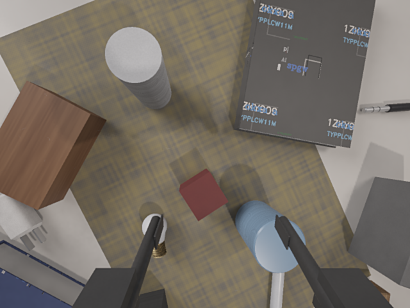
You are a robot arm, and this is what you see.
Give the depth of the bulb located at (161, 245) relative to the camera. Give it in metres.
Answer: 0.198 metres
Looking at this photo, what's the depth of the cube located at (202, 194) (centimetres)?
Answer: 18.3 centimetres
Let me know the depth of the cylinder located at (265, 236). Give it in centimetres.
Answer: 16.0 centimetres
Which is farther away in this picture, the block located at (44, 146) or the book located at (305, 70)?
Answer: the book
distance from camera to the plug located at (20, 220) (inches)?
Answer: 7.2 inches
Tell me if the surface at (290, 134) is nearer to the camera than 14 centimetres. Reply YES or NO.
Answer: NO
